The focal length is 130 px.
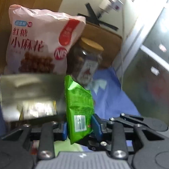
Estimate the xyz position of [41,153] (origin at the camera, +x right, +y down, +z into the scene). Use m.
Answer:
(-0.024, 0.038, 0.059)

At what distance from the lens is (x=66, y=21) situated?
32.7 centimetres

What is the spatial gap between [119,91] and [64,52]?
307 millimetres

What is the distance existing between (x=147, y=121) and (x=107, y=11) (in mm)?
388

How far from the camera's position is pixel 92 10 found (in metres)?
0.40

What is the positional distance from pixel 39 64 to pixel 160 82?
0.50m

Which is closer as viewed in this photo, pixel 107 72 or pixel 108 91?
pixel 108 91

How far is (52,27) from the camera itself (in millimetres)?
311

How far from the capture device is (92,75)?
46.6 cm

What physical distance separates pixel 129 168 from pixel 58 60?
353 millimetres

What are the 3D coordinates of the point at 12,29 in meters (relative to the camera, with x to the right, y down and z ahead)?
(-0.189, -0.147, 0.269)

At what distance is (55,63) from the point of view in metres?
0.37

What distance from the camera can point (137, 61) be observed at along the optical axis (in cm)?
58.3

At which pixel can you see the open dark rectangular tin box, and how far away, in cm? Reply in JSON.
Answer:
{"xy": [29, 96], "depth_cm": 21.6}

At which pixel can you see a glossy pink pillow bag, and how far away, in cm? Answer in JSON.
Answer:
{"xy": [40, 44], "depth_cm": 31.5}

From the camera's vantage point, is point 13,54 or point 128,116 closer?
point 128,116

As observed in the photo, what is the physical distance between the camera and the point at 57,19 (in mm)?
308

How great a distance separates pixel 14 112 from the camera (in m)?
0.17

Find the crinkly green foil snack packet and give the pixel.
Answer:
(78, 106)

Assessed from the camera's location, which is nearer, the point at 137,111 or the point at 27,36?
the point at 27,36
